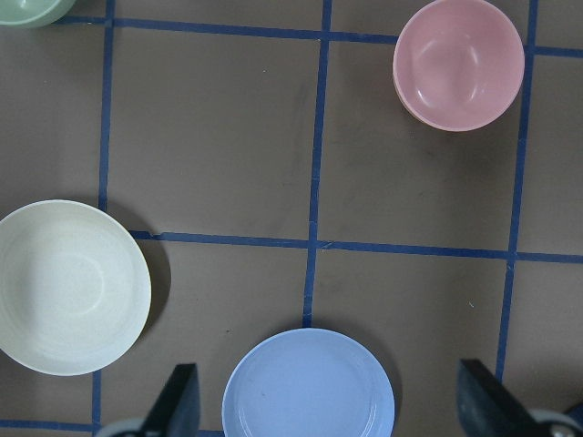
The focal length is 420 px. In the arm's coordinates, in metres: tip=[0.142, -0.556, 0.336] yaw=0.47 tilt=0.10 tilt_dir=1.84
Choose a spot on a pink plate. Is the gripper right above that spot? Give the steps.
Pink plate: pixel (458, 61)
Where the gripper would land: (299, 264)
Gap right in the picture ~ 0.187 m
Gap up in the picture ~ 0.228 m
Picture right, in the arm's axes = (cos(yaw), sin(yaw)) = (cos(0.47), sin(0.47)) = (0.892, 0.453)
Picture up, in the arm's axes = (-sin(yaw), cos(yaw)) = (-0.453, 0.892)
Move = gap right * picture right + gap up * picture up = 0.187 * (0.892, 0.453) + 0.228 * (-0.453, 0.892) = (0.064, 0.288) m
Target = tip + move = (0.142, -0.556) + (0.064, 0.288) = (0.206, -0.268) m
Distance to move = sqrt(0.064**2 + 0.288**2) = 0.295 m
Lined up (within 0.02 m)? 0.295 >= 0.02, so no
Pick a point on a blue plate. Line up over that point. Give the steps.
Blue plate: pixel (311, 382)
Where the gripper would land: (299, 264)
Gap right in the picture ~ 0.010 m
Gap up in the picture ~ -0.143 m
Picture right, in the arm's axes = (cos(yaw), sin(yaw)) = (cos(0.47), sin(0.47)) = (0.892, 0.453)
Picture up, in the arm's axes = (-sin(yaw), cos(yaw)) = (-0.453, 0.892)
Move = gap right * picture right + gap up * picture up = 0.010 * (0.892, 0.453) + (-0.143) * (-0.453, 0.892) = (0.074, -0.123) m
Target = tip + move = (0.142, -0.556) + (0.074, -0.123) = (0.216, -0.679) m
Distance to move = sqrt(0.074**2 + (-0.123)**2) = 0.144 m
Lined up before the move (within 0.02 m)? 0.144 >= 0.02, so no
